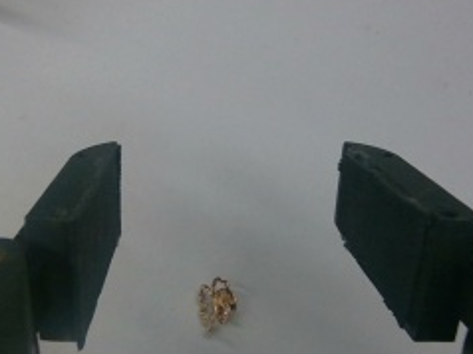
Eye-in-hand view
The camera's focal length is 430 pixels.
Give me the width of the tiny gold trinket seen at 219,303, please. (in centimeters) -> about 1.7 cm
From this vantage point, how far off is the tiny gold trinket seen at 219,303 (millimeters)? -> about 158 mm
